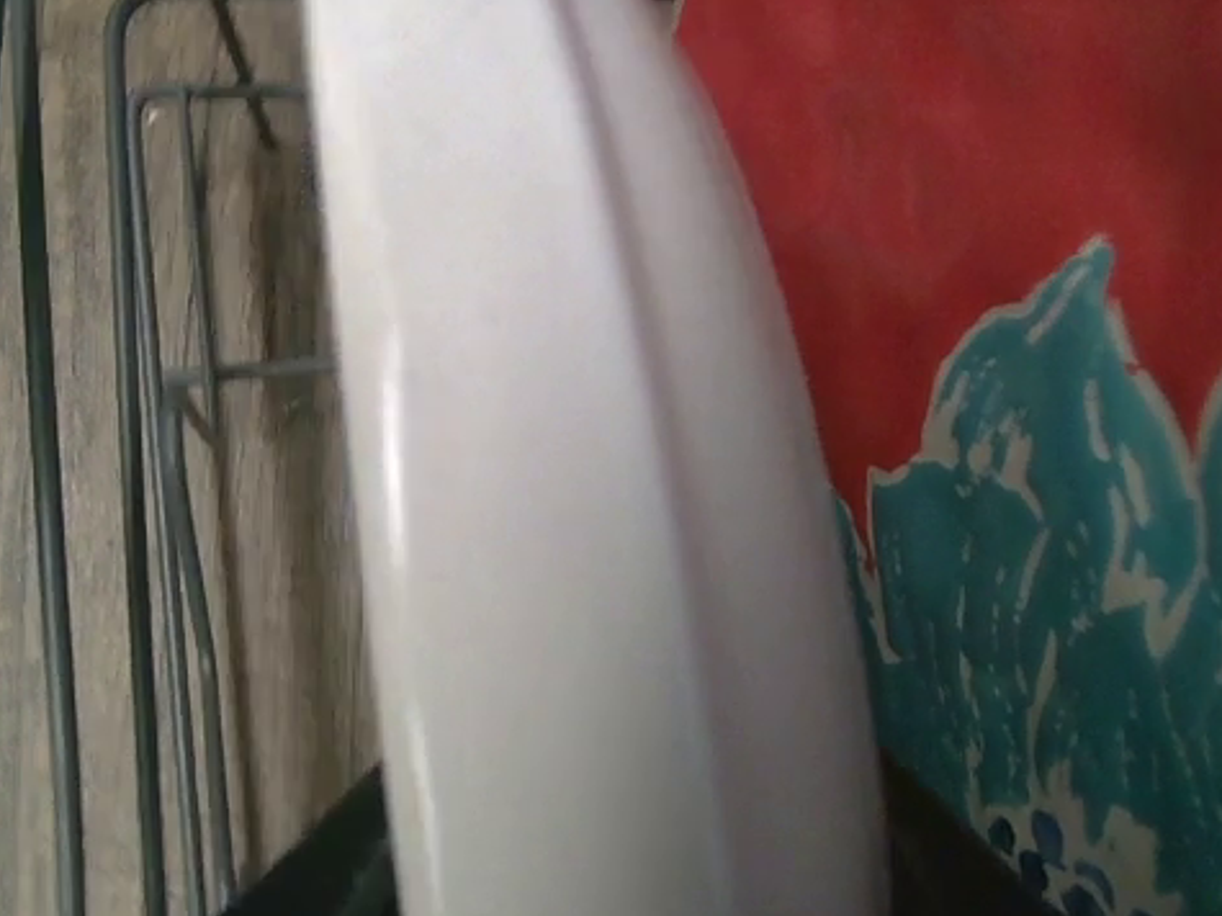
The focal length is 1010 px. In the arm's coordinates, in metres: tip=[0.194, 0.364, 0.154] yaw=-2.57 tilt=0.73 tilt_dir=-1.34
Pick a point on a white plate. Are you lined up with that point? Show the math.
White plate: pixel (626, 726)
Going straight down, the gripper lands at: (641, 779)
Error right in the picture ≈ -0.013 m
Error up in the picture ≈ 0.007 m
Picture right, in the arm's axes = (cos(yaw), sin(yaw)) = (cos(-2.57), sin(-2.57)) = (-0.841, -0.541)
Picture up, in the arm's axes = (-sin(yaw), cos(yaw)) = (0.541, -0.841)
Move = error right * picture right + error up * picture up = -0.013 * (-0.841, -0.541) + 0.007 * (0.541, -0.841) = (0.015, 0.001) m
Target = tip + move = (0.194, 0.364) + (0.015, 0.001) = (0.209, 0.365) m
Distance to move = sqrt(0.015^2 + 0.001^2) = 0.015 m
Lined up (within 0.02 m)? 0.015 < 0.02, so yes
